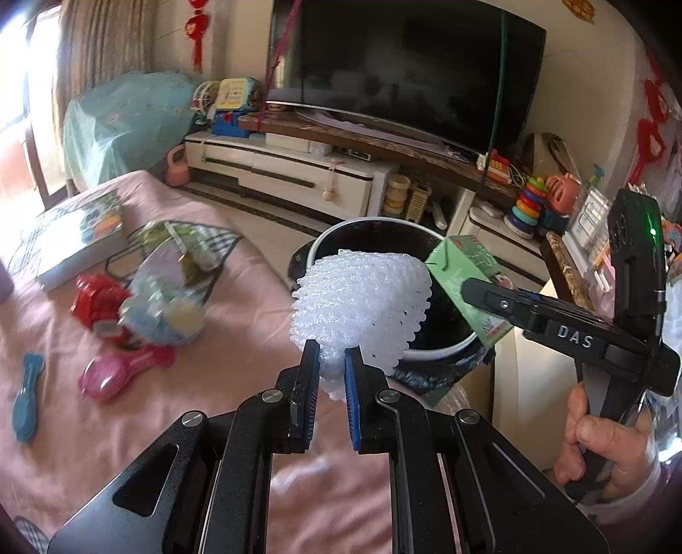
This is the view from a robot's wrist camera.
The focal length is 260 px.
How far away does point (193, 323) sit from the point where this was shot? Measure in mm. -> 185 mm
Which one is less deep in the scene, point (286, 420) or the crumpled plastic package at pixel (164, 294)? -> point (286, 420)
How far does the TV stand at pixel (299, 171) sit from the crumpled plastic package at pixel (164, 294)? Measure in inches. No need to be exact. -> 41 in
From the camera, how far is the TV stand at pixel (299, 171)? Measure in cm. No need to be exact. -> 108 cm
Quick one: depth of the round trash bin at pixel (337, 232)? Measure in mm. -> 308 mm
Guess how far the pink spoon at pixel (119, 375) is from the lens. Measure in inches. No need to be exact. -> 6 in
